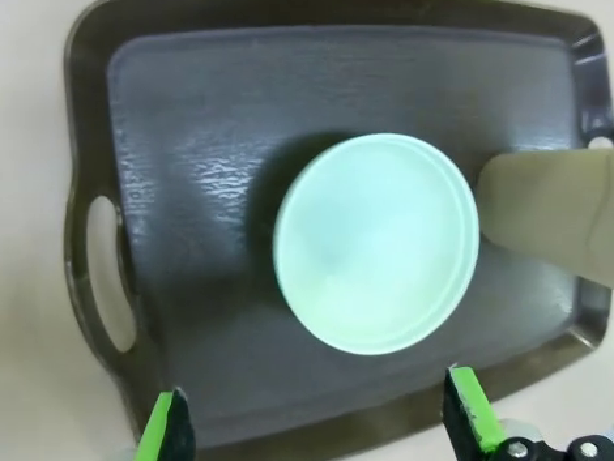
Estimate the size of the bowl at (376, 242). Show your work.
Physical size ~ 12.3 cm
Edge pixels: (375, 133), (375, 355)
Size in pixels = 355 - 133 = 222 px
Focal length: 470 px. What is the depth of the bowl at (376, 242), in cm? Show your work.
Distance = focal length * physical size / size in pixels = 470 * 12.3 / 222 = 26.0 cm
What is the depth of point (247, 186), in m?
0.264
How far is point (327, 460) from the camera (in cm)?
28.3
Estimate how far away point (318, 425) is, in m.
0.303
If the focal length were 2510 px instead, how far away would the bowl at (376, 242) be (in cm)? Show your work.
Distance = focal length * physical size / size in pixels = 2510 * 12.3 / 222 = 139.1 cm
